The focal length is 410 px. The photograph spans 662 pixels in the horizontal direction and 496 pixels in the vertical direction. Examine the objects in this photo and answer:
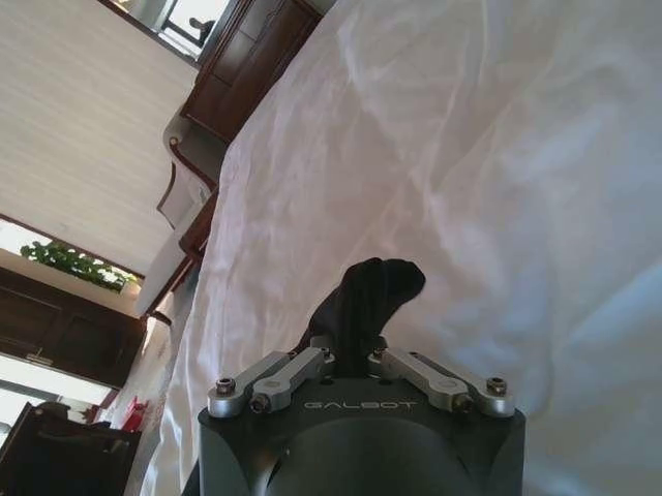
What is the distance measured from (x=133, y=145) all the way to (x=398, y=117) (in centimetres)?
370.9

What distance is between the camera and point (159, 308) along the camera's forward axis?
436.2 cm

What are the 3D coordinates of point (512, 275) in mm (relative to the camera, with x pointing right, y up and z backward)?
(131, -18, -286)

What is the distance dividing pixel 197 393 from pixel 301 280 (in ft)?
0.94

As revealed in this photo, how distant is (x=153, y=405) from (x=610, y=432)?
11.757 ft

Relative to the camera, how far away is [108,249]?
171.25 inches

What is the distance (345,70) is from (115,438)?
11.199ft

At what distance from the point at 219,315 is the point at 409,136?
0.45m

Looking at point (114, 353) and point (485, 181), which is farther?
point (114, 353)

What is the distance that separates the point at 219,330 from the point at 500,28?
586 millimetres

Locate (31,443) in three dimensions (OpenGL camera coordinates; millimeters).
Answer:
(-2096, -1376, -2850)

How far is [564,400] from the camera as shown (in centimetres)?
22.2

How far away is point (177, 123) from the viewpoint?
299.6 centimetres

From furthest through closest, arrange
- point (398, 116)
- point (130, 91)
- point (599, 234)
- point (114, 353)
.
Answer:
point (114, 353) → point (130, 91) → point (398, 116) → point (599, 234)

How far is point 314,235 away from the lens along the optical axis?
585 millimetres

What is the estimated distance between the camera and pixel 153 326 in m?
4.75

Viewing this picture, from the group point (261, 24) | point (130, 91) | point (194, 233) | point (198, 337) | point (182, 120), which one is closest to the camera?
point (198, 337)

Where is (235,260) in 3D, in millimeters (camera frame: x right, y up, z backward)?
(-185, -21, -821)

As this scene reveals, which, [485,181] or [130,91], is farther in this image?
[130,91]

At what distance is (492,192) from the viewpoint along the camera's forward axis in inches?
12.89

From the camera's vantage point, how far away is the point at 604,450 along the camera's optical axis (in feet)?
0.65

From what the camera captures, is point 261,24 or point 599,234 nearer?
point 599,234

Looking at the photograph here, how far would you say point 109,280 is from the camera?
18.093 ft
